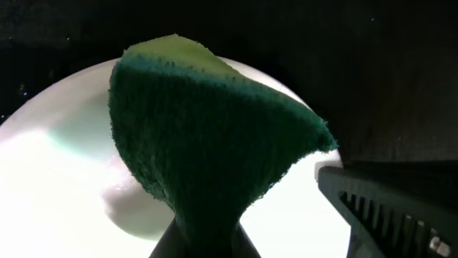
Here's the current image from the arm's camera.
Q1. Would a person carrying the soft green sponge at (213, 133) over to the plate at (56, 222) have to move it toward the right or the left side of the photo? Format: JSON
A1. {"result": "left"}

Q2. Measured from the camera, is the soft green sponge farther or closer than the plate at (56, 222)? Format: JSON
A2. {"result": "closer"}

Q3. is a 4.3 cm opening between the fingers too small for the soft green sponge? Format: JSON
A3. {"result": true}

